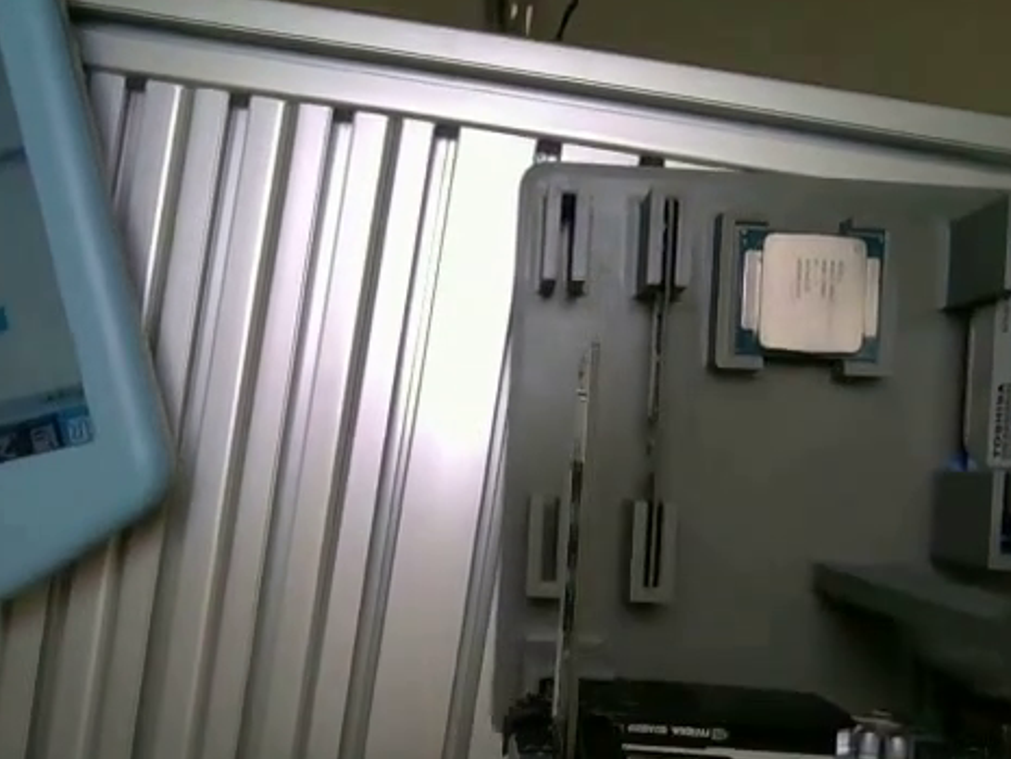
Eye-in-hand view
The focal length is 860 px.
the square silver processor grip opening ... 48 millimeters
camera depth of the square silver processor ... 303 millimeters
